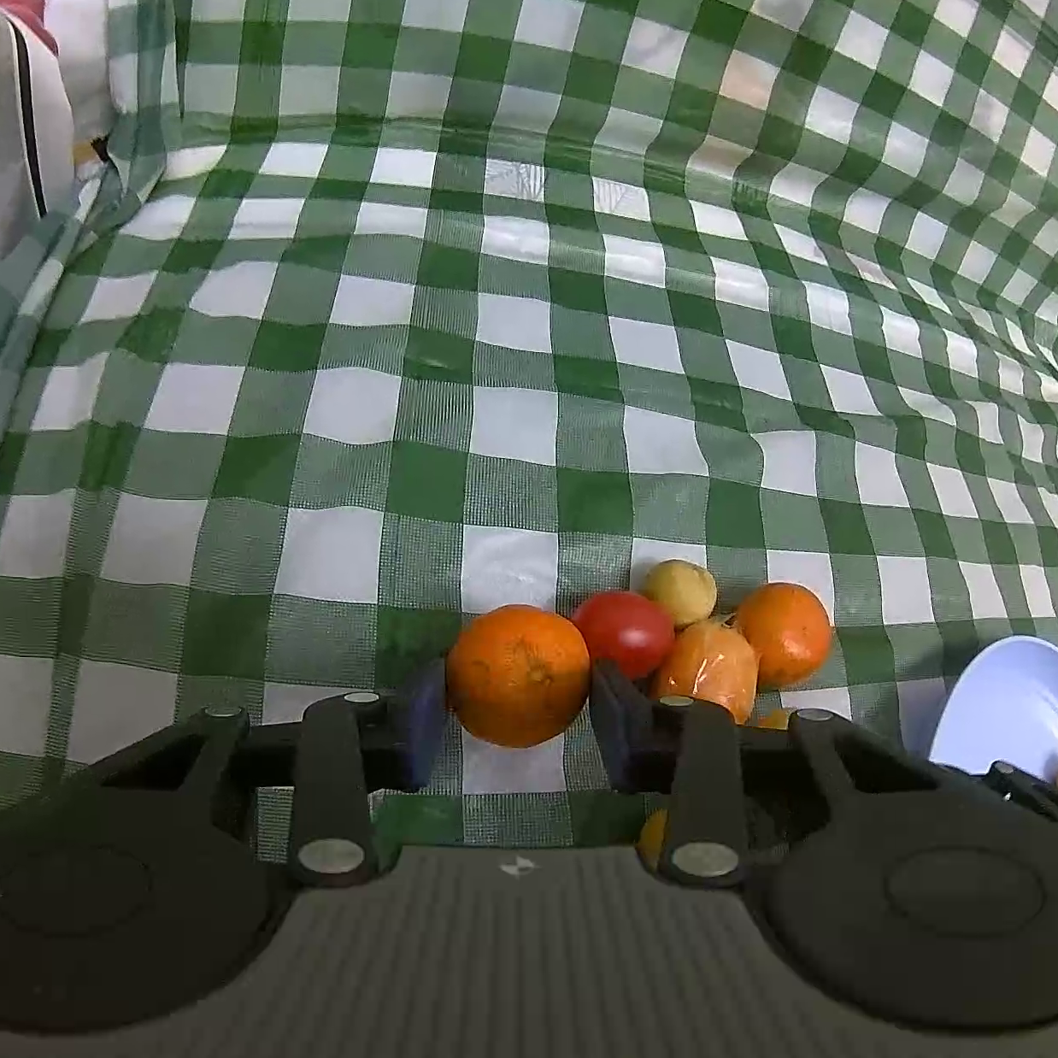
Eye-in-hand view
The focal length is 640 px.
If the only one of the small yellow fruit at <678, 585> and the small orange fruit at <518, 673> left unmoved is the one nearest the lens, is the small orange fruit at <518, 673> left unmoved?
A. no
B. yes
B
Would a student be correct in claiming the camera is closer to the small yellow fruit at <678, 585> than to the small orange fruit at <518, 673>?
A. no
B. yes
A
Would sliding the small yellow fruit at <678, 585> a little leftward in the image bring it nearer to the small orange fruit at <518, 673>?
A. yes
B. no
A
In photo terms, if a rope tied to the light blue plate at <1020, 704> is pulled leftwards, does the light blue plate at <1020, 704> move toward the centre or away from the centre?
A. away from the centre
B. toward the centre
B
